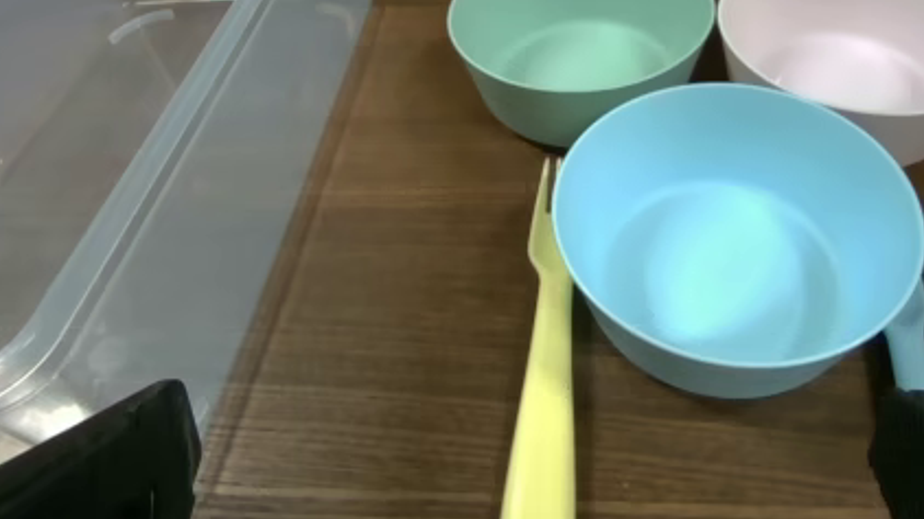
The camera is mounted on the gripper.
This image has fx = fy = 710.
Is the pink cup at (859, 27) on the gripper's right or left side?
Right.
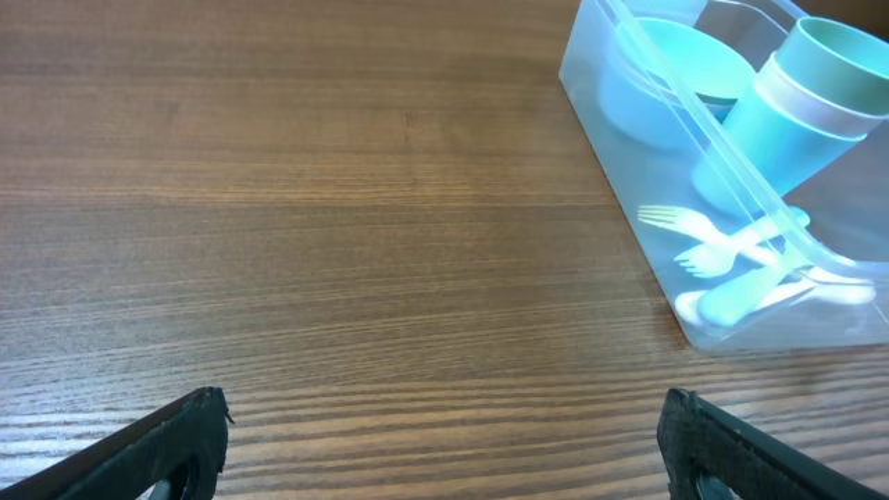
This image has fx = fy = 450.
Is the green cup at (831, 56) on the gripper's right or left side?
Right.
